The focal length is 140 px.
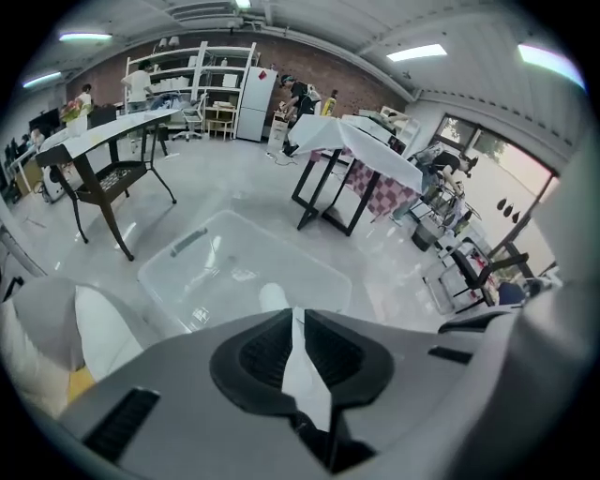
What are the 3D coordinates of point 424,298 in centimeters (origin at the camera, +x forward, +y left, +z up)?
(104.1, -119.7, -55.2)

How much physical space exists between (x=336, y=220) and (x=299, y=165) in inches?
59.63

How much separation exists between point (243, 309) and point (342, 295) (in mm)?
400

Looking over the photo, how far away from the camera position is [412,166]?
2.105ft

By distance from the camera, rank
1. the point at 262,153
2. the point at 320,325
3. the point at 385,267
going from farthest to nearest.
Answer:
the point at 262,153 → the point at 385,267 → the point at 320,325

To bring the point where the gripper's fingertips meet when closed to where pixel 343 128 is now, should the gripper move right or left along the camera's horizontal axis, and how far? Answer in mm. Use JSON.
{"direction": "right", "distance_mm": 180}

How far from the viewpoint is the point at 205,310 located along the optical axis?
1.512 feet

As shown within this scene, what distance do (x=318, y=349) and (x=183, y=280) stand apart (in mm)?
607

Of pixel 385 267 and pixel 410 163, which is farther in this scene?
pixel 385 267

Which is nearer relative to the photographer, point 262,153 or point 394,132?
point 394,132

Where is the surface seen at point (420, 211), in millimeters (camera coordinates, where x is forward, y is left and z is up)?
(2258, -2383, 585)

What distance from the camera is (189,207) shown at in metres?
0.904

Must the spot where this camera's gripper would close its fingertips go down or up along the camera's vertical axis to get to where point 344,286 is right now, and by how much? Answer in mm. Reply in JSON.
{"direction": "down", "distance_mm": 125}

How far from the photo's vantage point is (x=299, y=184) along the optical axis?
127.8cm

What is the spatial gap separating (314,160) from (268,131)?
3201 millimetres

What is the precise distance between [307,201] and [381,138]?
0.932 metres

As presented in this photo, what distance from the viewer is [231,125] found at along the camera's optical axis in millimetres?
2325

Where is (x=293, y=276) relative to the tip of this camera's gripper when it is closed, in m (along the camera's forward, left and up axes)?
(0.536, 0.032, -0.110)

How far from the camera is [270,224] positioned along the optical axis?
1.043m

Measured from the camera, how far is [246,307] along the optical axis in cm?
53.6

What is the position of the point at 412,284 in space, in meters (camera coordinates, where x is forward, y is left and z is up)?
(1.112, -1.076, -0.416)

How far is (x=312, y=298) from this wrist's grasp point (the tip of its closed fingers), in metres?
0.567

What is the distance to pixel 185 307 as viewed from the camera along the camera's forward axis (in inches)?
16.58

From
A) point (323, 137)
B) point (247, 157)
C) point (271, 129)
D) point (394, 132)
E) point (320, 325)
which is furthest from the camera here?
point (271, 129)

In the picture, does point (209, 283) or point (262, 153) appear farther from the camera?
point (262, 153)

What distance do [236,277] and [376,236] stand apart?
141.5 cm

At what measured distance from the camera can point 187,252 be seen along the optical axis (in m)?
0.469
